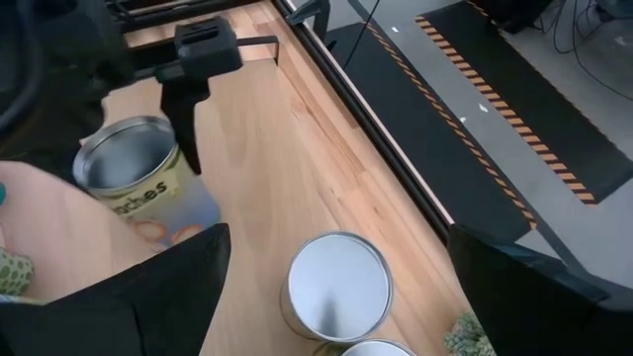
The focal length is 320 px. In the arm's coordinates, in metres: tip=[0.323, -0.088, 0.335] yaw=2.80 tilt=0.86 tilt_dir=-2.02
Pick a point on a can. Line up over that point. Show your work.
Can: pixel (133, 171)
Going straight down, the gripper lands at: (310, 287)
Error right in the image ≈ -0.124 m
Error up in the image ≈ 0.073 m
Image right, in the arm's axes = (cos(yaw), sin(yaw)) = (cos(2.80), sin(2.80)) = (-0.942, 0.335)
Image up, in the arm's axes = (-sin(yaw), cos(yaw)) = (-0.335, -0.942)
Move = error right × image right + error up × image up = -0.124 × (-0.942, 0.335) + 0.073 × (-0.335, -0.942) = (0.092, -0.110) m
New position = tip + move = (0.323, -0.088) + (0.092, -0.110) = (0.415, -0.198) m
Length of the move = √(0.092² + (-0.110)²) = 0.143 m
Lined up before the move (within 0.02 m)? 0.143 ≥ 0.02, so no
